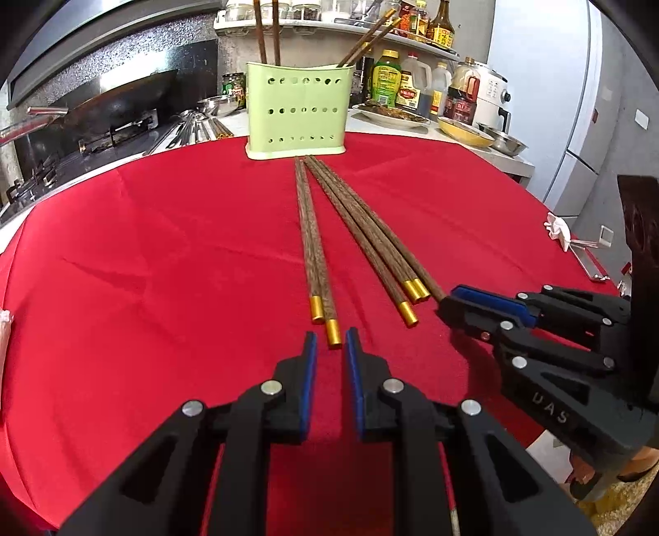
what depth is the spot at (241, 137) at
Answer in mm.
roughly 368 millimetres
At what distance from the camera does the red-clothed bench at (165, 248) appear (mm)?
roughly 175 millimetres
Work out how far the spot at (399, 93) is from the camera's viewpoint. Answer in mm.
roughly 706 millimetres
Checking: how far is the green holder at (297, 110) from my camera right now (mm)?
roughly 271 millimetres
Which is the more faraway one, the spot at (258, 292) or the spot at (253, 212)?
the spot at (253, 212)
